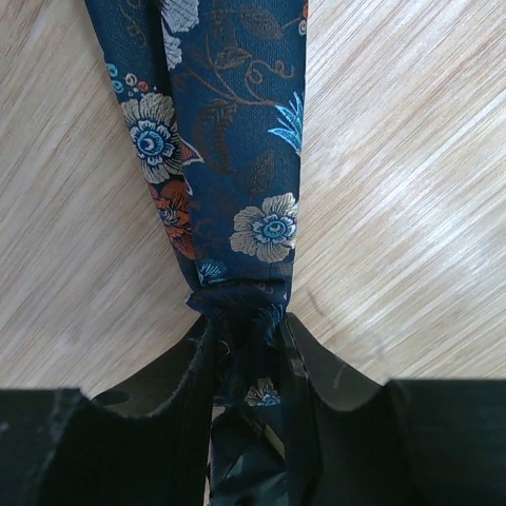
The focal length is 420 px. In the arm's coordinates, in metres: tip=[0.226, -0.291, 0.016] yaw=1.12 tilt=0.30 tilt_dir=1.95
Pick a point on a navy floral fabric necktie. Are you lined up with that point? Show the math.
Navy floral fabric necktie: pixel (207, 74)
Where the gripper would land: (248, 306)
Gap right in the picture ≈ -0.011 m
Gap up in the picture ≈ 0.082 m
Picture right, in the arm's axes = (cos(yaw), sin(yaw)) = (cos(1.12), sin(1.12)) = (0.436, 0.900)
Picture up, in the arm's axes = (-sin(yaw), cos(yaw)) = (-0.900, 0.436)
Move = gap right × picture right + gap up × picture up = -0.011 × (0.436, 0.900) + 0.082 × (-0.900, 0.436) = (-0.079, 0.026) m
Goal = tip + move = (0.226, -0.291) + (-0.079, 0.026) = (0.147, -0.265) m
Length of the move = √((-0.079)² + 0.026²) = 0.083 m
Lined up (within 0.02 m)? 0.083 ≥ 0.02, so no
